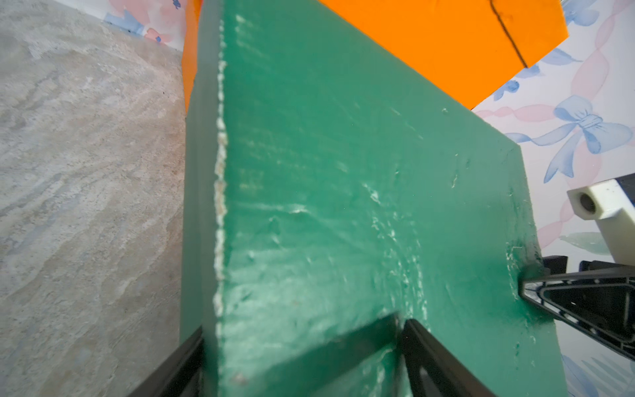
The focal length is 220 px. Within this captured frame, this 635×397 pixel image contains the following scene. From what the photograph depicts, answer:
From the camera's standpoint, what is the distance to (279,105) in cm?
7.6

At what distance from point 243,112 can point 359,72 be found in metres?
0.067

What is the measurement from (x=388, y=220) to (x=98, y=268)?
269mm

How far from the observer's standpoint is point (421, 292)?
10.7 centimetres

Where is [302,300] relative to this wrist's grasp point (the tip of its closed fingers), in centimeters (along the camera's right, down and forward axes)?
(-0.4, -2.1, -2.4)

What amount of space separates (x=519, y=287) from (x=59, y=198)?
0.436 m

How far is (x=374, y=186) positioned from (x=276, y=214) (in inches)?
1.95

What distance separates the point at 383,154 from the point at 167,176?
0.933 feet

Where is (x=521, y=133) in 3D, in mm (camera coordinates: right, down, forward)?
(565, -175, 603)

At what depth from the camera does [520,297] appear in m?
0.191

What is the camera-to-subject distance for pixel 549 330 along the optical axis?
0.713 feet

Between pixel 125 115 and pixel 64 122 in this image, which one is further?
pixel 125 115

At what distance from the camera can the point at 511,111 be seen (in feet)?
2.041

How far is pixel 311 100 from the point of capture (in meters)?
0.085

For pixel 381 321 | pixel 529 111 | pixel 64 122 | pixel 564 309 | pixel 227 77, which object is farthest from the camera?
pixel 529 111

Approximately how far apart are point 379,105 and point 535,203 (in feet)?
2.316

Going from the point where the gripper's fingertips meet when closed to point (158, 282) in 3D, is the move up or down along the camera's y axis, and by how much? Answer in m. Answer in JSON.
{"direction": "down", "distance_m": 0.027}

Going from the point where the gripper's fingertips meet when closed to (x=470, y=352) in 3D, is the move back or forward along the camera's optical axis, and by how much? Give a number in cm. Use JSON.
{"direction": "forward", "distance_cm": 3.4}

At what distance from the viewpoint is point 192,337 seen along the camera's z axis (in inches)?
3.10

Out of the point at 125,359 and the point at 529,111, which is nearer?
the point at 125,359

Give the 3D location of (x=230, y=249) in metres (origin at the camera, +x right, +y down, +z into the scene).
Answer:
(-0.023, 0.012, 0.062)

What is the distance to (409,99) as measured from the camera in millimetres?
130

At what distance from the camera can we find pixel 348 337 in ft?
0.260

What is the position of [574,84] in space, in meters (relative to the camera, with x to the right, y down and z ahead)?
(0.618, -0.262, 0.526)

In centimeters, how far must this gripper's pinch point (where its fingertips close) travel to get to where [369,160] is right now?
7.3

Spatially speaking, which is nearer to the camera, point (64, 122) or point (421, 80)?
point (421, 80)

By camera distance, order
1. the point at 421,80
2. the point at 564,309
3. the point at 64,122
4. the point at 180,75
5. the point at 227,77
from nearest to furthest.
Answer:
1. the point at 227,77
2. the point at 421,80
3. the point at 564,309
4. the point at 64,122
5. the point at 180,75
